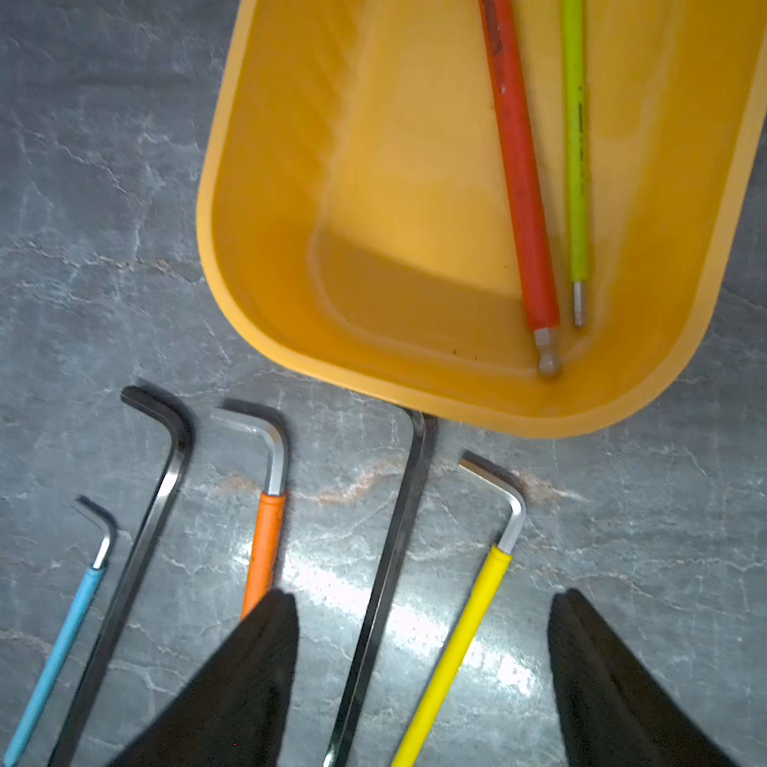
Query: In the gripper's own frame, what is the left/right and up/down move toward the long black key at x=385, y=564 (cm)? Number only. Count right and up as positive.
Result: [-1.4, -7.2]
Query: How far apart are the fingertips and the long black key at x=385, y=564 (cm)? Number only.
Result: 10.7
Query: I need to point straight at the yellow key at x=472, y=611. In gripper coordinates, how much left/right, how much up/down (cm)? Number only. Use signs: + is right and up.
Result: [2.4, -8.3]
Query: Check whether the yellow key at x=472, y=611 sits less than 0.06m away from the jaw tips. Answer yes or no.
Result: No.
